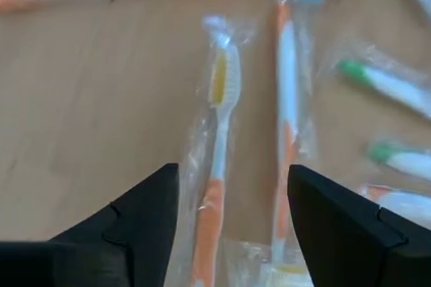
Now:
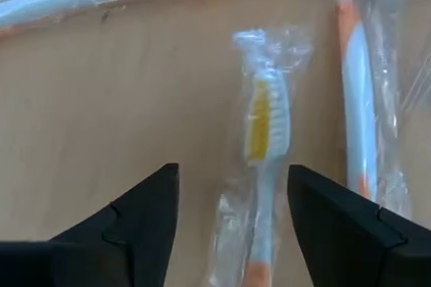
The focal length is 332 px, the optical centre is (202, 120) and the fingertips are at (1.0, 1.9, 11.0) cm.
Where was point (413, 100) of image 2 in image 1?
[322, 73]
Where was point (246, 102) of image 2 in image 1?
[211, 63]
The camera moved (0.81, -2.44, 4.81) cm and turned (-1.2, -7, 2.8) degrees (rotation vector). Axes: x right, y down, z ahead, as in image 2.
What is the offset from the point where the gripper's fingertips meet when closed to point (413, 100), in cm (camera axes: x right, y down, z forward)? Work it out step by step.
Match in image 1: (322, 73)
Lens distortion: small
With the camera's turn undone = (322, 73) rotated by (1.2, 7, -2.8) degrees = (368, 56)
Parallax in x = 368 - 413 = -45 px
Pixels from centre = 368 - 202 = 166 px
Depth = (focal length · move right - pixels from centre · move ahead) / parallax = (332 · 0.81 - 166 · 4.81) / (-45) = (268.92 - 798.46) / (-45) = -529.54 / (-45) = 11.8 cm
Right of the camera = (x - centre x) · depth / focal length = (413 - 202) · 11.8 / 332 = 7.5 cm
Down from the camera = (y - centre y) · depth / focal length = (100 - 120) · 11.8 / 332 = -0.7 cm
Offset = (right, down, depth) - fingertips = (7.5, -0.7, 11.8) - (1.0, 1.9, 11.0) = (6.5, -2.6, 0.8) cm
If I closed now, would that point be between the fingertips? no
